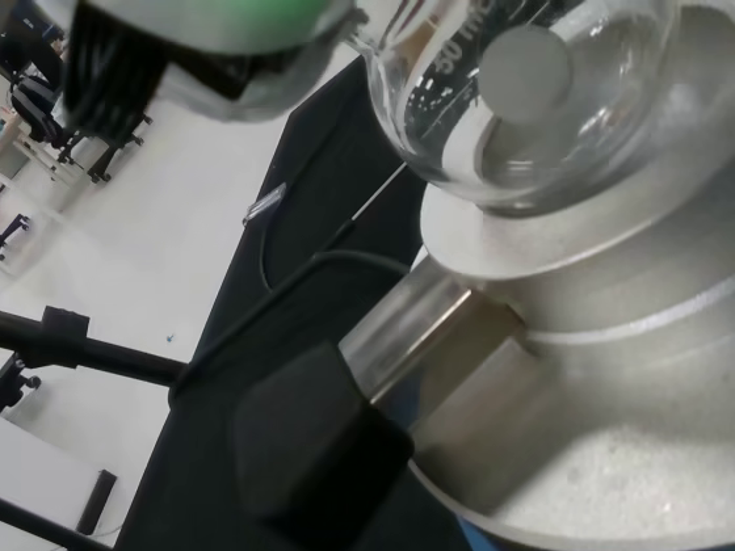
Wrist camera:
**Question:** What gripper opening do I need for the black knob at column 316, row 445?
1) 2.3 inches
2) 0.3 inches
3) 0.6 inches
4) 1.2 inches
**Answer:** 4

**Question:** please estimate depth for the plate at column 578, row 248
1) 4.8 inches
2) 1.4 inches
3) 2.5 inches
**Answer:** 1

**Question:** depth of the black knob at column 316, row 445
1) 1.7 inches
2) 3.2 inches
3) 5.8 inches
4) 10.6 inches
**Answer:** 3

